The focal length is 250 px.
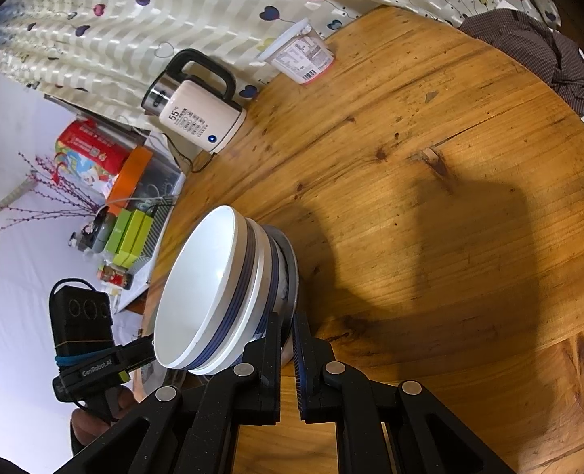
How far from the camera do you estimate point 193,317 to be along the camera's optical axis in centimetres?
16.9

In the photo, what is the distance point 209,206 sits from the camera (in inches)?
16.67

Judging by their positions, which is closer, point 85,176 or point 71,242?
point 85,176

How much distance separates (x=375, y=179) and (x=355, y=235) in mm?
47

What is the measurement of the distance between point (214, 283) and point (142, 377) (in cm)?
25.9

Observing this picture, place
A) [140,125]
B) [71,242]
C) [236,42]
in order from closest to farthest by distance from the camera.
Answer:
[236,42] < [140,125] < [71,242]

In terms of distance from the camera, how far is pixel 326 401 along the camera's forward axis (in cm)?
6.3

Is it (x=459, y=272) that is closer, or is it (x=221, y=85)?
(x=459, y=272)

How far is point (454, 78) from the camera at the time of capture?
15.2cm

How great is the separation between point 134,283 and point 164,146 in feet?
1.746

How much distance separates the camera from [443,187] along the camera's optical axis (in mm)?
134

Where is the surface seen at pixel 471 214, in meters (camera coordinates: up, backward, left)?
(0.015, -0.114, -0.102)

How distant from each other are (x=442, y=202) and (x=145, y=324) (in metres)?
0.590

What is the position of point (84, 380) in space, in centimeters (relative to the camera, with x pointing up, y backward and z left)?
(-11.0, -11.8, 16.4)

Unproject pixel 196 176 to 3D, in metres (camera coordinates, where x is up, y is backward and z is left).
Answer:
(0.170, -0.630, 0.259)

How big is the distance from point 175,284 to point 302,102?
0.311 meters

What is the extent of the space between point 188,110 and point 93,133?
1.774 feet

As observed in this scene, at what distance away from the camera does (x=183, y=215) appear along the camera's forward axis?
0.543m

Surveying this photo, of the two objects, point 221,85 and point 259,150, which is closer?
point 259,150

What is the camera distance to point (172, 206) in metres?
0.766

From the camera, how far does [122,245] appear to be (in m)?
0.638

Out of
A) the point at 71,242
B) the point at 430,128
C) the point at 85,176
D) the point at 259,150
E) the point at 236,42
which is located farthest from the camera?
the point at 71,242

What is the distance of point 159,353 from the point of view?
132 millimetres
